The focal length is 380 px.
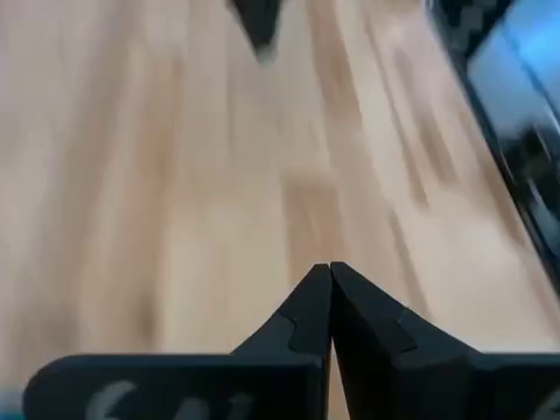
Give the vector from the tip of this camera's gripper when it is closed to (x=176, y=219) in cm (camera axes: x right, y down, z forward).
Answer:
(-8.5, -1.3, 15.5)

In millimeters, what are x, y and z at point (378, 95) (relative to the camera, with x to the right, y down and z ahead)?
(99, -116, 377)

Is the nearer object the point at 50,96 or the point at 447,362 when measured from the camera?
the point at 447,362

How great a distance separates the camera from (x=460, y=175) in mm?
349

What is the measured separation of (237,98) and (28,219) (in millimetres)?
183

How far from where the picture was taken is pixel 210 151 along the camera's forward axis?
0.980 feet

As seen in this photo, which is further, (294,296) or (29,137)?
(29,137)

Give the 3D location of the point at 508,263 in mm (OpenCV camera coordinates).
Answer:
(193, 45, 311)

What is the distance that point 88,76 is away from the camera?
0.307 m

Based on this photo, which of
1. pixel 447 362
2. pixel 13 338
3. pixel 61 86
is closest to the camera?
pixel 447 362

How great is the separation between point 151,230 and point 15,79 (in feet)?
0.533

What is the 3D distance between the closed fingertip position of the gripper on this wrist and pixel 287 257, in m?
0.160

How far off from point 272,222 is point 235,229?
2.8 centimetres

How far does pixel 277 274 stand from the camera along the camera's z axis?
0.856 feet

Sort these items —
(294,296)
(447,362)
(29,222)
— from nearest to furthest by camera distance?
1. (447,362)
2. (294,296)
3. (29,222)

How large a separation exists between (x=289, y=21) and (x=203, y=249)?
0.277 meters

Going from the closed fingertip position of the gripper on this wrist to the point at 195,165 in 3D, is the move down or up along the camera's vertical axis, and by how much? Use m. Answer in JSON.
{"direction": "up", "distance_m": 0.054}

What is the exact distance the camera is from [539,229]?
0.336m

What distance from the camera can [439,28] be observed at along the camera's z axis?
18.43 inches

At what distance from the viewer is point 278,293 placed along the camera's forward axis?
25.4 centimetres

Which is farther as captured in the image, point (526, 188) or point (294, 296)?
point (526, 188)

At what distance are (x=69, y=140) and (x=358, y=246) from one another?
0.225 m

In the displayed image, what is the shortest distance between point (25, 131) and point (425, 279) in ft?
1.021

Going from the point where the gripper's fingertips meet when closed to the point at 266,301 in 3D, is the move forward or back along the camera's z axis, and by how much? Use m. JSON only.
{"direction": "forward", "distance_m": 0.141}

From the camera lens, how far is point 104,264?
23.9 cm

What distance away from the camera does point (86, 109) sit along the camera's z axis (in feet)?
0.956

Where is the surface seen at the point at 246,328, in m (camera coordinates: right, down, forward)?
(-0.021, 0.075, 0.239)
